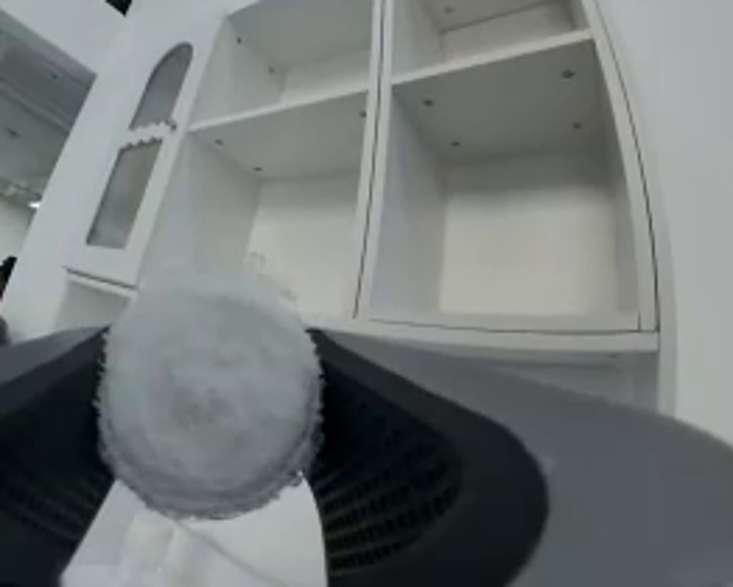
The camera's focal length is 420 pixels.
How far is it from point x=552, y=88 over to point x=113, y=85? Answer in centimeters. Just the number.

179.5

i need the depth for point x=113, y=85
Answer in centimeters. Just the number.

148.2

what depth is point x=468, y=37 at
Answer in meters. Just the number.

0.742

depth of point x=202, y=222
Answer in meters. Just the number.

0.760

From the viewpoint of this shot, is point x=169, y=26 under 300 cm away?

yes

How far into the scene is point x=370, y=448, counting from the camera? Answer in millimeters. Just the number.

100

